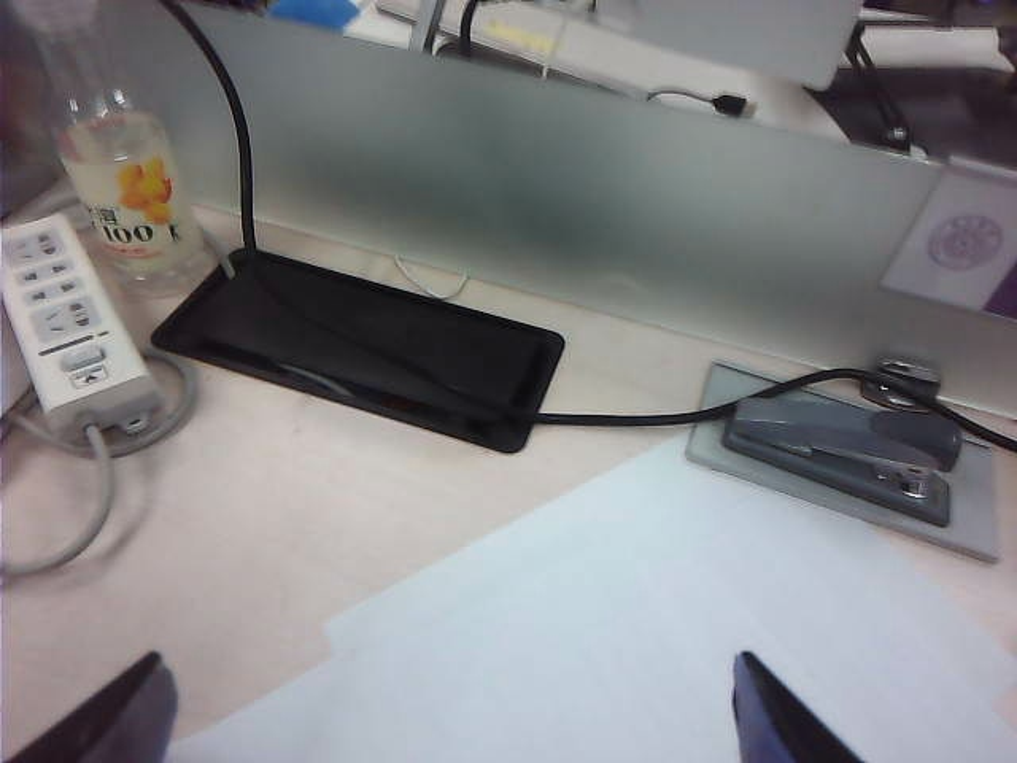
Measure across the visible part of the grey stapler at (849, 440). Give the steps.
True size ≈ 5.0 cm
Endpoints: (833, 487), (861, 409)
Size in pixels = √((861 - 833)² + (487 - 409)²) = 83 px
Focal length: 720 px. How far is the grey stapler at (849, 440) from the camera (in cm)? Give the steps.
Depth = focal length · true size / size in pixels = 720 · 5.0 / 83 = 43.4 cm
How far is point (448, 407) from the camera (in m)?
0.46
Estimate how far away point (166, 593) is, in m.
0.37
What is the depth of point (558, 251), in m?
0.52
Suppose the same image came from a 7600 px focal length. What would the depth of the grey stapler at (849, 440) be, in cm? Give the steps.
Depth = focal length · true size / size in pixels = 7600 · 5.0 / 83 = 457.8 cm
